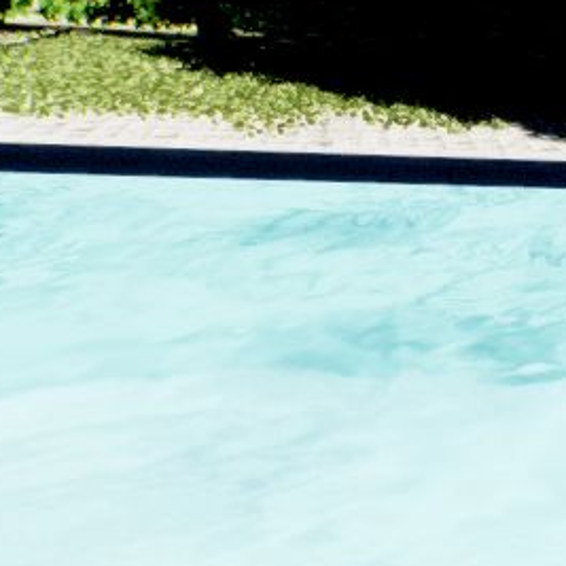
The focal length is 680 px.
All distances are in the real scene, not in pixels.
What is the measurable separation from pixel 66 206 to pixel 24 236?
69cm

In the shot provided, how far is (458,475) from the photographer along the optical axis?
705 centimetres

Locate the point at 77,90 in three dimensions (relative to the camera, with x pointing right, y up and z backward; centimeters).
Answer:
(-318, 313, -1119)

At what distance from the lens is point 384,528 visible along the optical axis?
661 centimetres

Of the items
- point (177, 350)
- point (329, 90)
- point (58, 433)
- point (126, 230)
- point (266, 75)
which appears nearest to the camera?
point (58, 433)

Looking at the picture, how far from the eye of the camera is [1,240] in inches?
364

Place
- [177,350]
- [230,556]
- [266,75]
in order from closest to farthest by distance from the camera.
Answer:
[230,556] < [177,350] < [266,75]

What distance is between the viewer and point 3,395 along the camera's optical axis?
9182mm

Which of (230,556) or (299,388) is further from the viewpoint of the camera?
(299,388)

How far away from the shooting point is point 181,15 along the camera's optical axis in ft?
49.1

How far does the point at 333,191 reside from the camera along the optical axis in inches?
334

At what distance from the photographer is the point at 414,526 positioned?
21.6 ft

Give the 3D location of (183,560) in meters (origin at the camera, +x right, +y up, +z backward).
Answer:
(-0.78, -2.34, -6.64)

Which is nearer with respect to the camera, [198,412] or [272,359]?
[198,412]

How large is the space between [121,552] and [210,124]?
533 cm

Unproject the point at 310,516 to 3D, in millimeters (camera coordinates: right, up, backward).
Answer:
(327, -2131, -6870)

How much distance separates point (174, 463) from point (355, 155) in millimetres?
3908

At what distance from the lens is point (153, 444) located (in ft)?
26.4

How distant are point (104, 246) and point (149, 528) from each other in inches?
142

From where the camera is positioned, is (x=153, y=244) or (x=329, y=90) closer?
(x=153, y=244)

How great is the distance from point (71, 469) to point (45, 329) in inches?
98.7

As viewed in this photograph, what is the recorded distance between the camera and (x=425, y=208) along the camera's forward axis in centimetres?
848

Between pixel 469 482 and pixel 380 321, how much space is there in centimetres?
281
